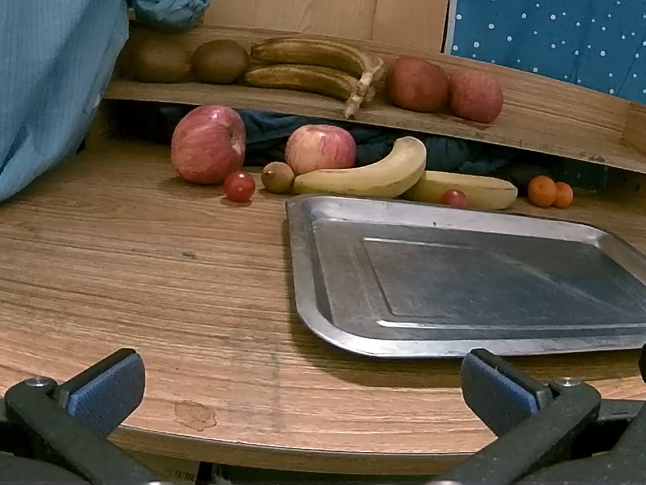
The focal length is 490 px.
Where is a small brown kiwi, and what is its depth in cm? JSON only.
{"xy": [218, 62], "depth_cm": 49.7}
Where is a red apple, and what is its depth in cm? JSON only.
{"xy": [207, 148], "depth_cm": 37.4}
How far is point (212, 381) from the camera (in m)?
0.187
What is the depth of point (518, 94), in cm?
55.7
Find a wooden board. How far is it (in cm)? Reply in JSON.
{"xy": [109, 254], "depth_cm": 27.2}
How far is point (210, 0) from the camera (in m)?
0.536
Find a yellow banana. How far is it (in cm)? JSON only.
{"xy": [401, 169], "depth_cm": 39.8}
